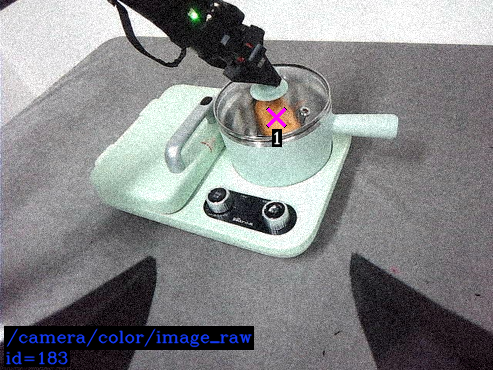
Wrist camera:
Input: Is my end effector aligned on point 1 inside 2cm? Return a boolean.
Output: false
